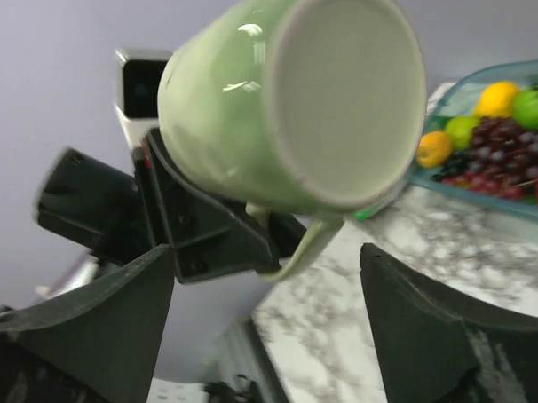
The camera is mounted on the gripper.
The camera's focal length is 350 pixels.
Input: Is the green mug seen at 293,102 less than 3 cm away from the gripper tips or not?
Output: No.
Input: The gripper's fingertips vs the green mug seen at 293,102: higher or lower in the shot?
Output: Lower.
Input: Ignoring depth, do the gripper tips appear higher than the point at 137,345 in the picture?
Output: Yes.
